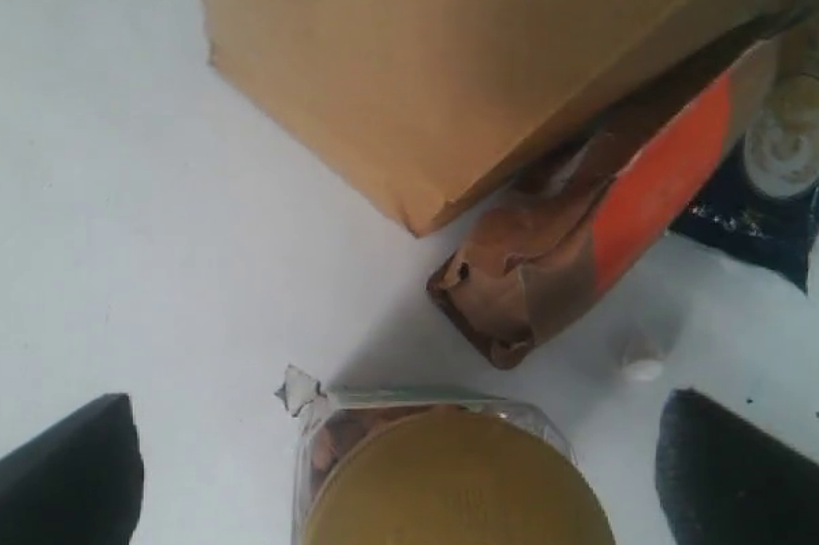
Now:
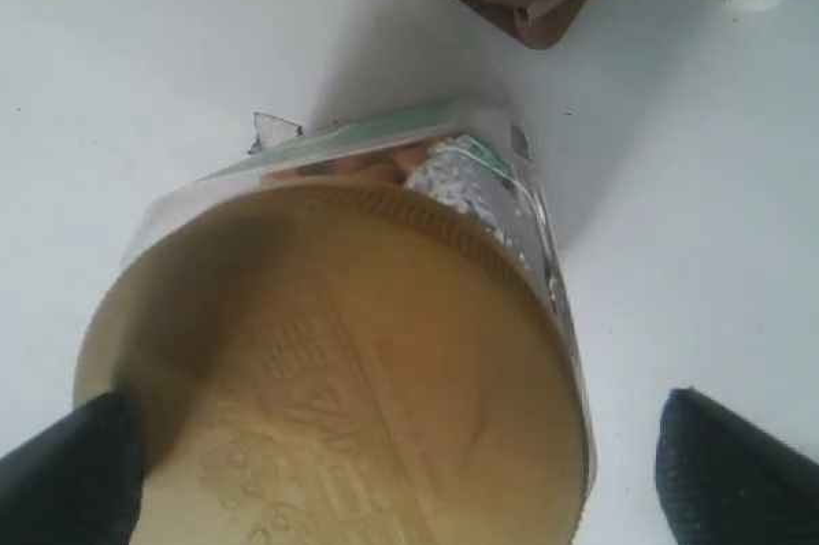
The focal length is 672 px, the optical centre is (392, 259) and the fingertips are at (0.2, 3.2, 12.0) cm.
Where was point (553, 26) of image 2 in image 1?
[516, 358]
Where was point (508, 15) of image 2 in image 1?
[487, 345]
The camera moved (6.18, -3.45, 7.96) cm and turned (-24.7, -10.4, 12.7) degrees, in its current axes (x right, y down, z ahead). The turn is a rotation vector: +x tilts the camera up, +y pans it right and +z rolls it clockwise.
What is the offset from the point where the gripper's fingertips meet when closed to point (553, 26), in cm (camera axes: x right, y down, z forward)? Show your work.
In image 1: (516, 358)
Lens distortion: small
Without the rotation = (516, 358) rotated by (24.7, 10.4, -12.7) degrees = (644, 13)
Shift in x = 644 - 553 = 91 px
Pixels from centre = 644 - 392 = 252 px
Depth = (focal length * move right - pixels from centre * move ahead) / shift = (672 * 6.18 - 252 * 7.96) / 91 = (4152.96 - 2005.92) / 91 = 2147.04 / 91 = 23.6 cm
Right of the camera = (x - centre x) * depth / focal length = (553 - 392) * 23.6 / 672 = 5.7 cm
Down from the camera = (y - centre y) * depth / focal length = (26 - 259) * 23.6 / 672 = -8.2 cm
Offset = (right, down, depth) - fingertips = (5.7, -8.2, 23.6) - (0.2, 3.2, 12.0) = (5.5, -11.4, 11.6) cm
Between the fingers? no
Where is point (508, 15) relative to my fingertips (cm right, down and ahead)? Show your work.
In image 1: (487, 345)
Lens distortion: small
Without the rotation = (487, 345) rotated by (24.7, 10.4, -12.7) degrees = (609, 6)
Shift in x = 609 - 508 = 101 px
Pixels from centre = 609 - 392 = 217 px
Depth = (focal length * move right - pixels from centre * move ahead) / shift = (672 * 6.18 - 217 * 7.96) / 101 = (4152.96 - 1727.32) / 101 = 2425.64 / 101 = 24.0 cm
Right of the camera = (x - centre x) * depth / focal length = (508 - 392) * 24.0 / 672 = 4.1 cm
Down from the camera = (y - centre y) * depth / focal length = (15 - 259) * 24.0 / 672 = -8.7 cm
Offset = (right, down, depth) - fingertips = (4.1, -8.7, 24.0) - (0.2, 3.2, 12.0) = (3.9, -11.9, 12.0) cm
Between the fingers? no
